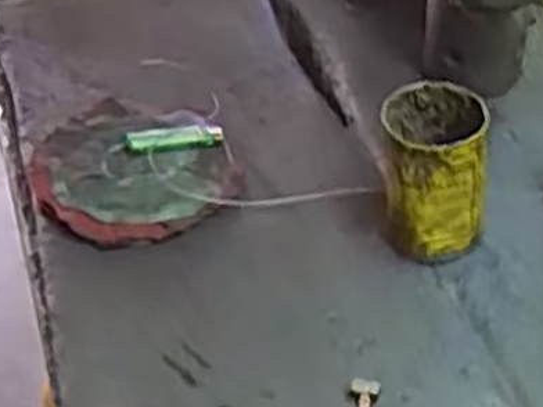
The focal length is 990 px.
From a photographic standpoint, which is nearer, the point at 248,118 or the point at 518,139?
the point at 518,139

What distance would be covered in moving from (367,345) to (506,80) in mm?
327

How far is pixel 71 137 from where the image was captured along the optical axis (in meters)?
0.87

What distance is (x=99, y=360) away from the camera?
0.72 metres

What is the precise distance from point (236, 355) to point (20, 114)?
40.5 centimetres

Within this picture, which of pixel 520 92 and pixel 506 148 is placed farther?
pixel 520 92

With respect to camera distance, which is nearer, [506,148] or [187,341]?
[187,341]

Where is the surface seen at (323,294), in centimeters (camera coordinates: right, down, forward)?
(3.9, 6.7, 72.7)

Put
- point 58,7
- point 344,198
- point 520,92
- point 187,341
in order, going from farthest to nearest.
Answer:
point 58,7
point 520,92
point 344,198
point 187,341

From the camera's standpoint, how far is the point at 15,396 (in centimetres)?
173.3

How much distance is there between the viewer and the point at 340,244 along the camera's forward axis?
2.499 feet

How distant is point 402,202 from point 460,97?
8.9cm

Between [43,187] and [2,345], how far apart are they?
108.5 cm

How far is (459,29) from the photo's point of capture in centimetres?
86.5

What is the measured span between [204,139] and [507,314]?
1.013 ft

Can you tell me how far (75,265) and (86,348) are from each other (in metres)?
0.08

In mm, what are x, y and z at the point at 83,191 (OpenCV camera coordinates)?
(-148, -9, 815)

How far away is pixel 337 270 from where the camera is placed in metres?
0.74

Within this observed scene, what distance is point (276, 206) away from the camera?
0.81 meters

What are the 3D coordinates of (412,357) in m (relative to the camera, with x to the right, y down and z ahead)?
(0.097, 0.107, 0.675)

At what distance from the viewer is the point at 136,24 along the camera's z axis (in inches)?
40.66

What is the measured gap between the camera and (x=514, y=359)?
0.68 metres

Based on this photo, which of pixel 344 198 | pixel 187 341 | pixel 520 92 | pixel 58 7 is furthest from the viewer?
pixel 58 7
